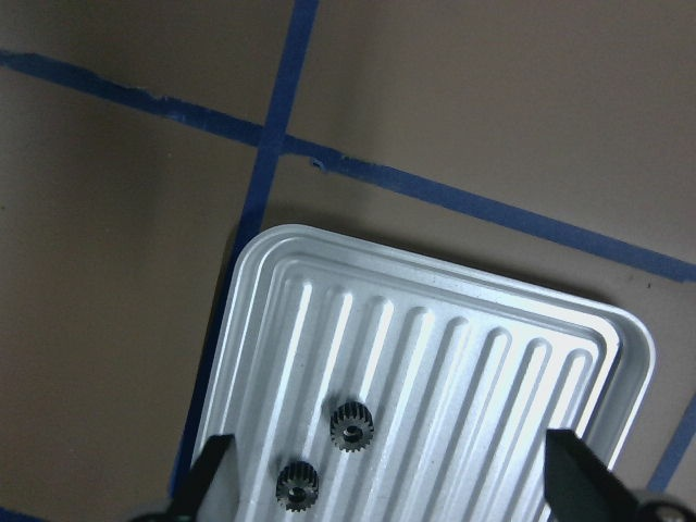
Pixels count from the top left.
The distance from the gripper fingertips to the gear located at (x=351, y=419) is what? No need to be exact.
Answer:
About 0.09 m.
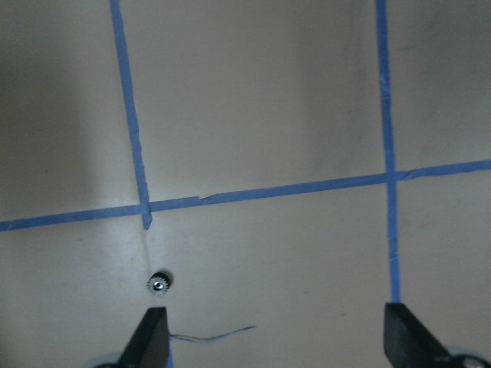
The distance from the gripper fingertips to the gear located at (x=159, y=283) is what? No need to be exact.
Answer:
About 0.24 m.
